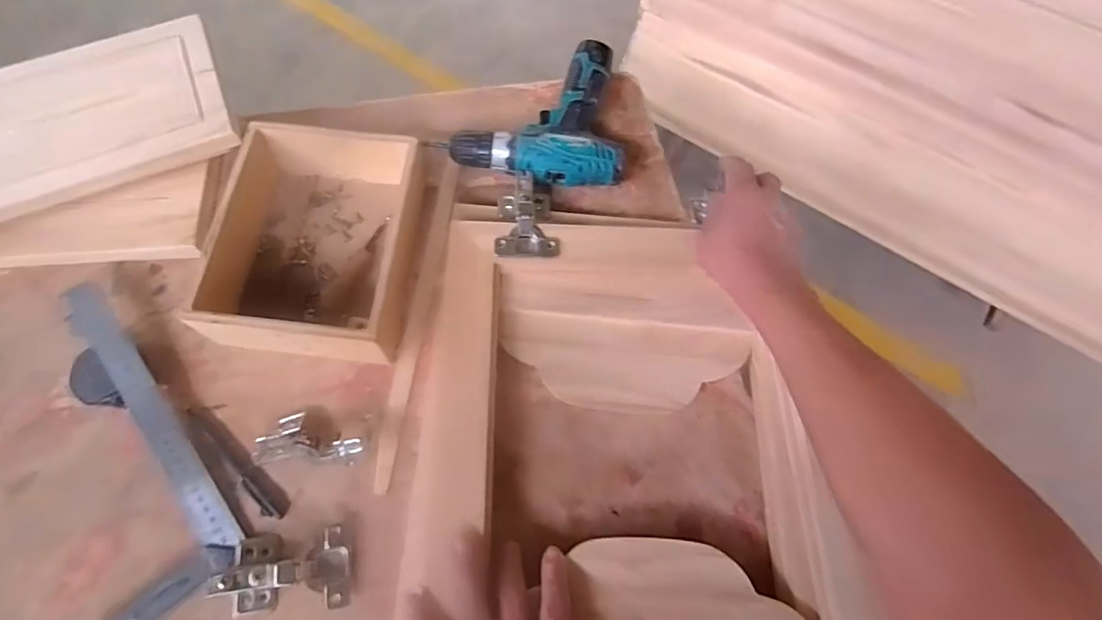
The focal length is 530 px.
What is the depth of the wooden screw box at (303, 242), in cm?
51.9
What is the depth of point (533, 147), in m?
0.583
